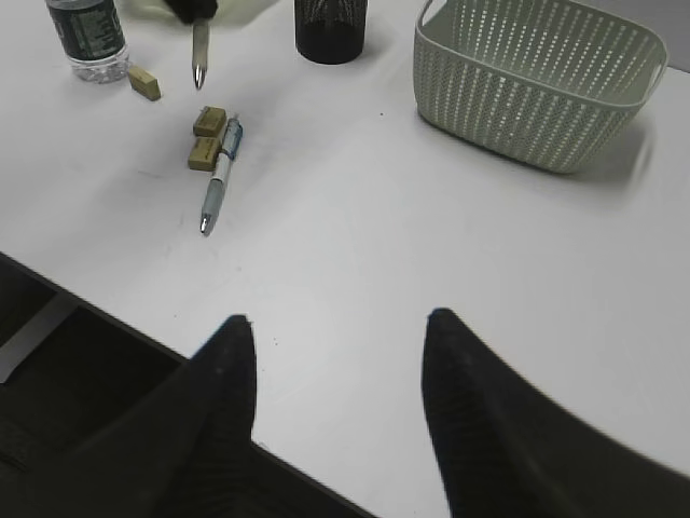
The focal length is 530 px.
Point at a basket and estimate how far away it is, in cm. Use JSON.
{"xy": [487, 49], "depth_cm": 56.7}
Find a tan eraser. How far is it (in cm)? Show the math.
Location: (209, 124)
Edges: (196, 120), (224, 124)
Span in the image = √((224 - 196)² + (124 - 120)²) = 28 px
Real span ≈ 2.5 cm
Distance from the camera = focal length × real span / span in the image = 530 × 2.5 / 28 = 47.3 cm
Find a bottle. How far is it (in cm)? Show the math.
Location: (87, 24)
Edges: (62, 46), (121, 28)
Span in the image = √((121 - 62)² + (46 - 28)²) = 62 px
Real span ≈ 5.7 cm
Distance from the camera = focal length × real span / span in the image = 530 × 5.7 / 62 = 48.7 cm
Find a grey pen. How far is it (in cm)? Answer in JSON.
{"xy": [233, 135], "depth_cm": 49.1}
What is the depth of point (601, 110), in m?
0.415
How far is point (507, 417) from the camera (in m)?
0.077
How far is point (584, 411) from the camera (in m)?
0.348
